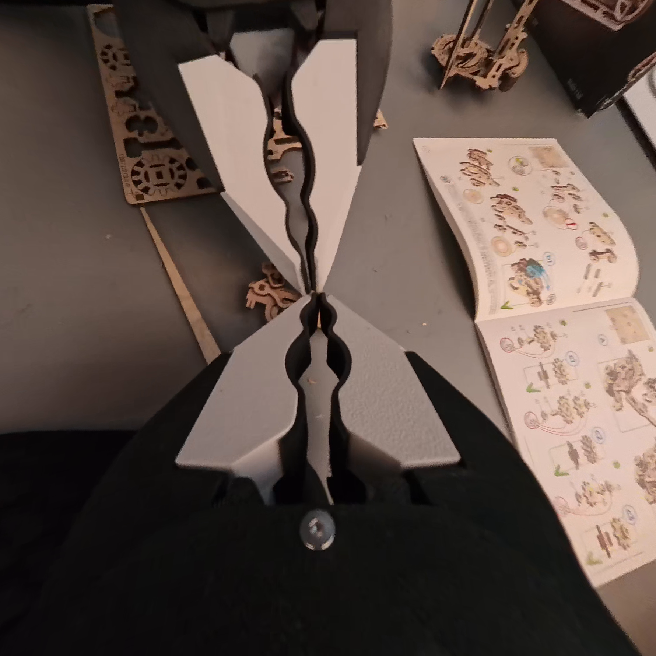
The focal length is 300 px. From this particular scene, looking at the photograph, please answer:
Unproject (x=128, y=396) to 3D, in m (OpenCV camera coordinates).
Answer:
(-0.098, 0.033, 0.145)

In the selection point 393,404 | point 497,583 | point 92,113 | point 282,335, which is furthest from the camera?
point 92,113

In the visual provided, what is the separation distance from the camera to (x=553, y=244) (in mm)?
208

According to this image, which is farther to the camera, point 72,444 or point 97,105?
point 97,105

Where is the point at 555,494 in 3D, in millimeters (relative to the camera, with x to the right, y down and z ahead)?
(131, 96, 176)

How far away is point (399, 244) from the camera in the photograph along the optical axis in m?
0.202

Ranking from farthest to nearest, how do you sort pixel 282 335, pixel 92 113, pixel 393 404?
1. pixel 92 113
2. pixel 282 335
3. pixel 393 404

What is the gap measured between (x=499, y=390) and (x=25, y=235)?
0.927 feet

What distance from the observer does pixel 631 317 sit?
0.725ft

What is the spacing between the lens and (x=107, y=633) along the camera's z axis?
40 mm

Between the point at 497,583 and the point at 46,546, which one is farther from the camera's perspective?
the point at 46,546

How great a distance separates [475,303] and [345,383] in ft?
0.476

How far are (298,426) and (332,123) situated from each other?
0.373 feet

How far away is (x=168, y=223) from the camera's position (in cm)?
17.2

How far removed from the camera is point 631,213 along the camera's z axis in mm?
256

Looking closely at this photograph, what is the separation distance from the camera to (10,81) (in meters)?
0.175

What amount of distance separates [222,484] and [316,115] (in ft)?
0.416

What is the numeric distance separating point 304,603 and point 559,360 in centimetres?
22.2

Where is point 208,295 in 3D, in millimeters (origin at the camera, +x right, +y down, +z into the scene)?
(-67, -19, 166)

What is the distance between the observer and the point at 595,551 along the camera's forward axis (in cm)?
17.2

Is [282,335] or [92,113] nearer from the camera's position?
[282,335]

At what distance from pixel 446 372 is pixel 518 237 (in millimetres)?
108

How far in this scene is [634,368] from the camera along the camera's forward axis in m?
0.211
